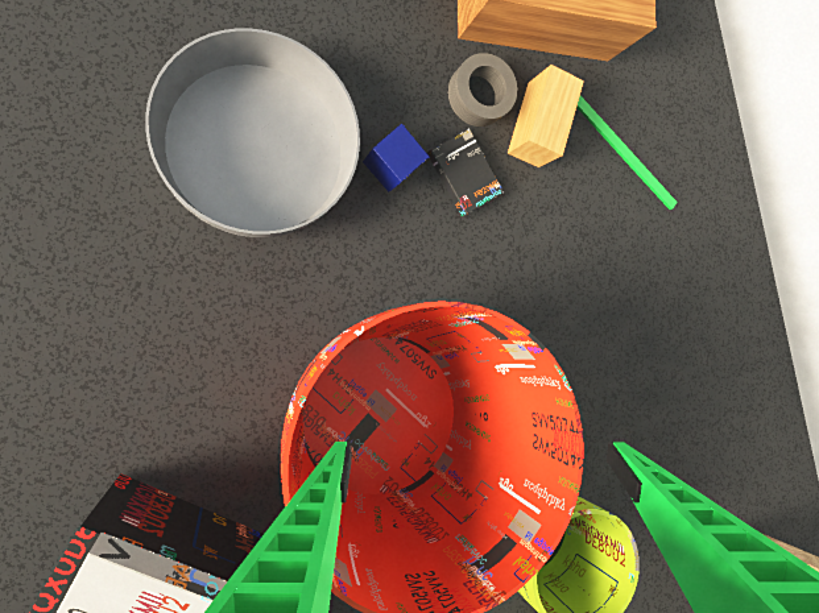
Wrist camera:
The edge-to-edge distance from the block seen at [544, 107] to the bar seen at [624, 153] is 0.3 inches.
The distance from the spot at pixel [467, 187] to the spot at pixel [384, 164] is 3.0 inches.
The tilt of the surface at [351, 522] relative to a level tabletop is 78°.
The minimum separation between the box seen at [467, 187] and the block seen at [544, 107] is 1.0 inches.
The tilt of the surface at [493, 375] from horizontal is 80°.
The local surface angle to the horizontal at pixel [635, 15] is 0°.
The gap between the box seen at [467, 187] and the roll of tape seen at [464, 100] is 0.3 inches.
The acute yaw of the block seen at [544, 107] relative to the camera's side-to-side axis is 72°.
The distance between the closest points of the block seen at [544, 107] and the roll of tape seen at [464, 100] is 0.5 inches.
